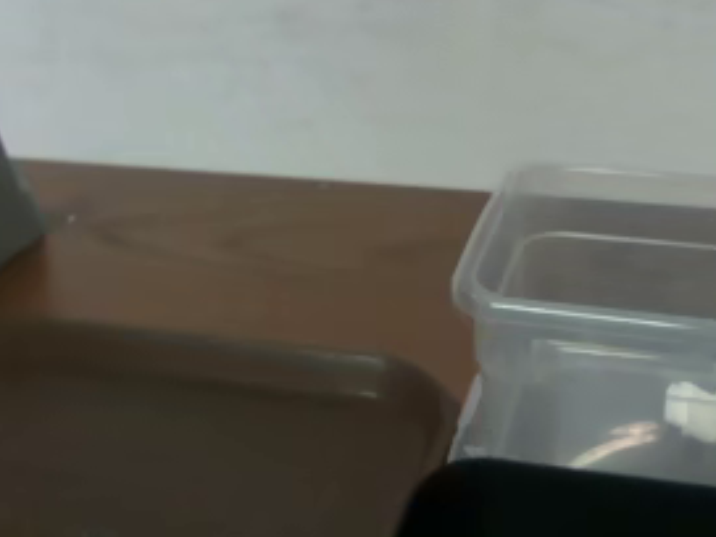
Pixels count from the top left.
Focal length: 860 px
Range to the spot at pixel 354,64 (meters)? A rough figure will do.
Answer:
approximately 0.62 m
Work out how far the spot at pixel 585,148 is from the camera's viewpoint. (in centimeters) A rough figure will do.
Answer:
approximately 59 cm
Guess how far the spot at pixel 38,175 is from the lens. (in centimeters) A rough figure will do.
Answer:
approximately 70 cm
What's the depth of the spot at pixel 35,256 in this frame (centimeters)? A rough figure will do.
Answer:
approximately 58 cm
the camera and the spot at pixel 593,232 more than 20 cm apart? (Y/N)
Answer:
Y
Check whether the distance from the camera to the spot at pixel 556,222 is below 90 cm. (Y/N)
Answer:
Y
